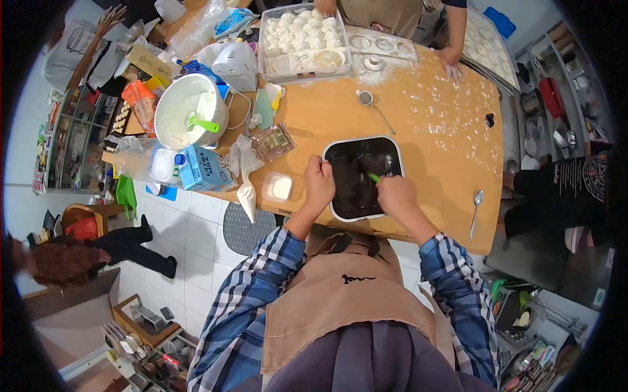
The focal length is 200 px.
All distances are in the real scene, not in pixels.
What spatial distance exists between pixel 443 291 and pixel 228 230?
84.2cm

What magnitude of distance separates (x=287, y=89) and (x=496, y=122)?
2.608 ft

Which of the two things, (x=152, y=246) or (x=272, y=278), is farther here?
(x=152, y=246)

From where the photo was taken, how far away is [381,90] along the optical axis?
0.536 m

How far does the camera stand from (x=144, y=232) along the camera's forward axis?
1.332 m

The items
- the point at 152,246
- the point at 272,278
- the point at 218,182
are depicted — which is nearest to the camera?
the point at 272,278

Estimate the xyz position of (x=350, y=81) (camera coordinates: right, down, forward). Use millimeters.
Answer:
(111, -359, 541)

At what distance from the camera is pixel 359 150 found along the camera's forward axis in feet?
1.842

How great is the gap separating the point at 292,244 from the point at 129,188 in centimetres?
194.6

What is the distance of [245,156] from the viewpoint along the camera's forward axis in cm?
53.4

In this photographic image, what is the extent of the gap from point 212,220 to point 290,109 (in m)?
1.092

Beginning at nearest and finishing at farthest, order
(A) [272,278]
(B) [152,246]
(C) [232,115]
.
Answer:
(A) [272,278] < (C) [232,115] < (B) [152,246]

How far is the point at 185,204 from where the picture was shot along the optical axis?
1.325 meters

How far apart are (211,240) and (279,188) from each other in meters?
1.076

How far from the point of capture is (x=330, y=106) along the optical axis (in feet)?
1.800

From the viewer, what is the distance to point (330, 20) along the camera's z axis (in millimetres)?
491

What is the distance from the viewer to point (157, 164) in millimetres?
362

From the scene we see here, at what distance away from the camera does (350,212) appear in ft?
1.882

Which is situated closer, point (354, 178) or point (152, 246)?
point (354, 178)

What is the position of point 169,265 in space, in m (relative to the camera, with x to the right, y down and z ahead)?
(-1.186, 0.558, 1.257)

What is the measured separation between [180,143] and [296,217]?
41.5 centimetres

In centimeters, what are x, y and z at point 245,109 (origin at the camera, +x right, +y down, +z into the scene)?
(-21.2, -27.0, 55.2)
